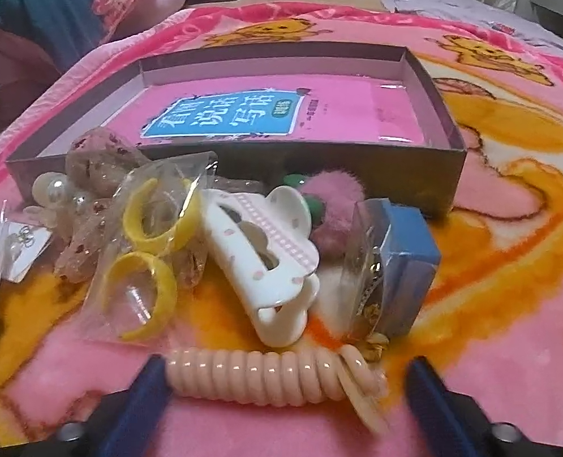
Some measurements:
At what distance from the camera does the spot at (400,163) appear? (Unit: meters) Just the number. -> 0.15
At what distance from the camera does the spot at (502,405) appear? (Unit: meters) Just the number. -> 0.09
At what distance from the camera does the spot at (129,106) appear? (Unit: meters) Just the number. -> 0.33
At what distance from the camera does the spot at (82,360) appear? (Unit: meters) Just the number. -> 0.12
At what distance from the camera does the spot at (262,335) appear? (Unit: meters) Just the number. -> 0.12
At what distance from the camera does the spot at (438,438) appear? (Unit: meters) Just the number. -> 0.07
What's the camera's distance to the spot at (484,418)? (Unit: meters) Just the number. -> 0.07
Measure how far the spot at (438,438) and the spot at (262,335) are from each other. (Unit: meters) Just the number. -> 0.07
